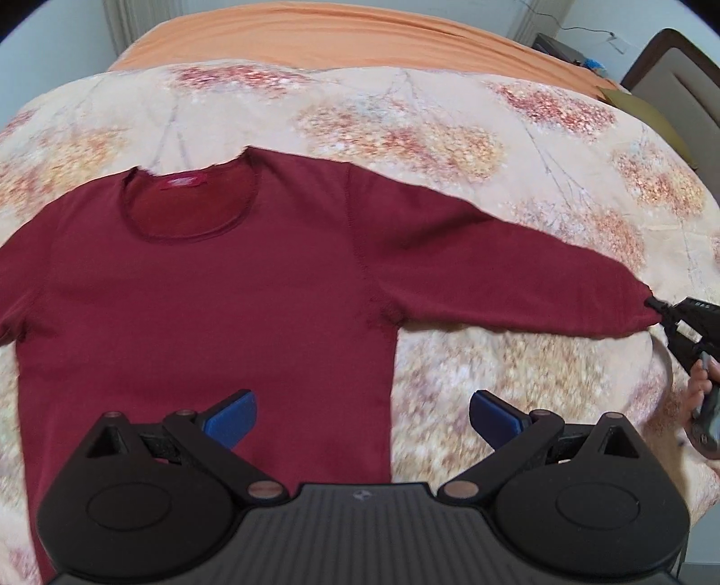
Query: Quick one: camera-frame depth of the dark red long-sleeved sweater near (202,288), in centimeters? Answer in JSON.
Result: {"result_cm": 28.6}
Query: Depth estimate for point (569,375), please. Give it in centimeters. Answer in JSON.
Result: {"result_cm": 31.4}
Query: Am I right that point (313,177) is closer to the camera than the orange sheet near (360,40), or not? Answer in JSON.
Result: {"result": true}
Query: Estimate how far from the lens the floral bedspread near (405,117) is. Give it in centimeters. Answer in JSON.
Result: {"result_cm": 40.0}
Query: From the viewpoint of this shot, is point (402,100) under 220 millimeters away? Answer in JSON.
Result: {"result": false}
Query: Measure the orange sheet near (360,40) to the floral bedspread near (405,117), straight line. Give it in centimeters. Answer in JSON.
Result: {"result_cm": 58.0}
